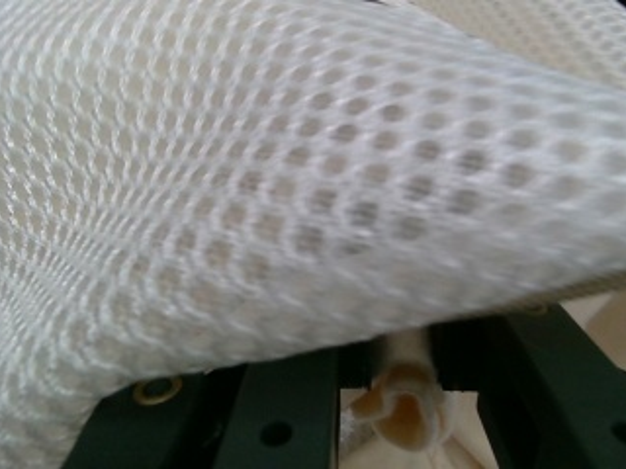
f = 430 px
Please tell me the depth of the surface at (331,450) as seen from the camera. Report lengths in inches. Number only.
2.1
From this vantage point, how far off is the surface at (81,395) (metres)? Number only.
0.069
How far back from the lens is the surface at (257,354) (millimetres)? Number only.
66
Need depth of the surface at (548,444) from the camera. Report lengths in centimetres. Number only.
5.6
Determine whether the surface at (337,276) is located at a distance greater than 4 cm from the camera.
yes
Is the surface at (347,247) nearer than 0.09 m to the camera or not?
yes
